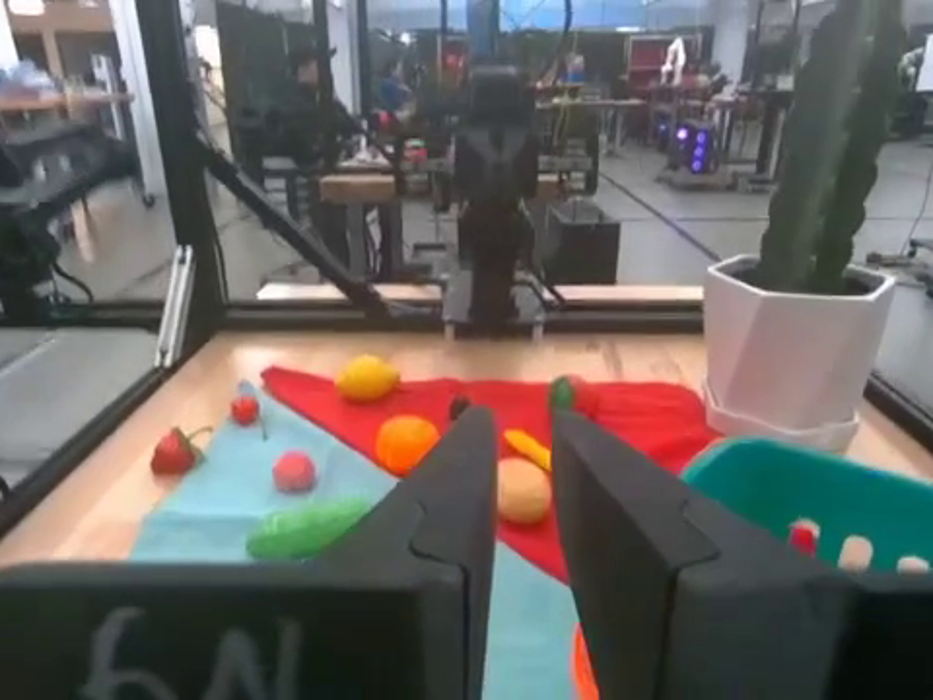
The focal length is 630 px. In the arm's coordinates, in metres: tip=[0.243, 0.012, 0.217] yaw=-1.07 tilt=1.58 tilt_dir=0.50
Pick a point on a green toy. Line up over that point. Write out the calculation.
Green toy: pixel (300, 531)
Where the gripper would land: below the image
Error right in the image ≈ -0.111 m
Error up in the image ≈ 0.244 m
Image right, in the arm's axes = (cos(yaw), sin(yaw)) = (cos(-1.07), sin(-1.07)) = (0.480, -0.877)
Image up, in the arm's axes = (-sin(yaw), cos(yaw)) = (0.877, 0.480)
Move = error right × image right + error up × image up = -0.111 × (0.480, -0.877) + 0.244 × (0.877, 0.480) = (0.161, 0.214) m
New position = tip + move = (0.243, 0.012) + (0.161, 0.214) = (0.404, 0.226) m
Length of the move = √(0.161² + 0.214²) = 0.268 m
Lined up to begin with (within 0.02 m)? 0.268 ≥ 0.02, so no
